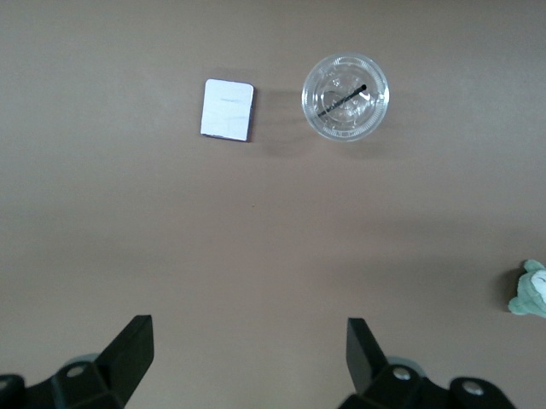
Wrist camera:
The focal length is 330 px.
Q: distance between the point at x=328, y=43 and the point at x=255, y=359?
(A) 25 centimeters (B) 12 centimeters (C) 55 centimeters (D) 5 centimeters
(C)
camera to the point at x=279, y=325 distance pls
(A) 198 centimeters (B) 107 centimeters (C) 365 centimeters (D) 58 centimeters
(D)
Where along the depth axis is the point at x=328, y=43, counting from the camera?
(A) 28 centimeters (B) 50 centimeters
(B)
